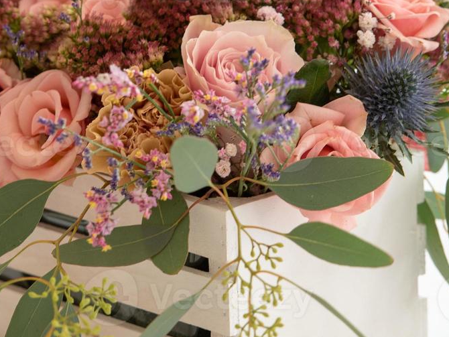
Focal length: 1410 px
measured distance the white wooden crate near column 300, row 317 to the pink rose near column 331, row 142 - 95 millimeters.
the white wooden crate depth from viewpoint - 679 millimeters.
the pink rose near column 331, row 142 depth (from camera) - 634 millimeters.
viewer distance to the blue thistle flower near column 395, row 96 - 648 millimeters.
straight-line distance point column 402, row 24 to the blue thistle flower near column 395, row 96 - 47 millimeters.
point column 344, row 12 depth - 679 millimeters.
